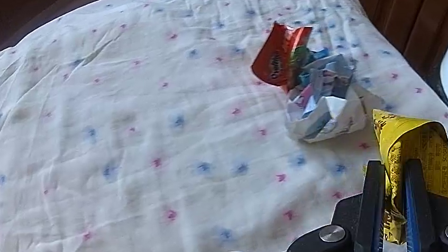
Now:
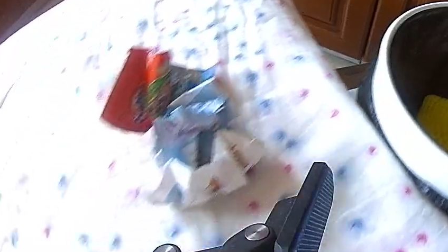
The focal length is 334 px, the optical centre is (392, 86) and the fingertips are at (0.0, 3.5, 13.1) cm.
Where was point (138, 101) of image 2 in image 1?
[273, 62]
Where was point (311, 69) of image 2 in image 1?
[397, 61]
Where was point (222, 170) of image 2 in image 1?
[356, 110]
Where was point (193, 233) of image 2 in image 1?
[319, 159]
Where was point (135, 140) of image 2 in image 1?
[265, 92]
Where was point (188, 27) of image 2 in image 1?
[292, 20]
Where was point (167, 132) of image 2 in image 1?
[314, 81]
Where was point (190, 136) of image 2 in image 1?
[328, 87]
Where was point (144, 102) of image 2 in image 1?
[280, 63]
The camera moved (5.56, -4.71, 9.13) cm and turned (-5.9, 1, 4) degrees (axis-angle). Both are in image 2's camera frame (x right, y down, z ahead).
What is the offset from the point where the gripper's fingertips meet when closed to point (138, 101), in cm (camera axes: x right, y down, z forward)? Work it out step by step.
Match in image 1: (273, 62)
Lens distortion: too large to triangulate
Depth ≈ 14.4 cm
Right of the camera ≈ -14.1 cm
Down from the camera ≈ 0.8 cm
Offset = (right, down, depth) − fingertips = (-14.1, 0.8, 14.4) − (0.0, 3.5, 13.1) = (-14.1, -2.7, 1.3) cm
Between the fingers? no
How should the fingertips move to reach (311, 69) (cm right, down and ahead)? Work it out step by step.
Match in image 1: (397, 61)
Lens distortion: small
Corrected for the turn = (397, 61) rotated by (5.9, -1, -4) degrees = (388, 26)
Disparity in x = 388 − 311 = 77 px
Pixels from centre = 388 − 392 = -4 px
Depth = (focal length × move right − pixels from centre × move ahead) ÷ disparity = (334 × 5.56 − (-4) × 9.13) ÷ 77 = (1857.04 − (-36.52)) ÷ 77 = 1893.56 ÷ 77 = 24.6 cm
Right of the camera = (x − centre x) × depth ÷ focal length = (311 − 392) × 24.6 ÷ 334 = -6.0 cm
Down from the camera = (y − centre y) × depth ÷ focal length = (69 − 86) × 24.6 ÷ 334 = -1.3 cm
Offset = (right, down, depth) − fingertips = (-6.0, -1.3, 24.6) − (0.0, 3.5, 13.1) = (-6.0, -4.8, 11.5) cm
Between the fingers? no
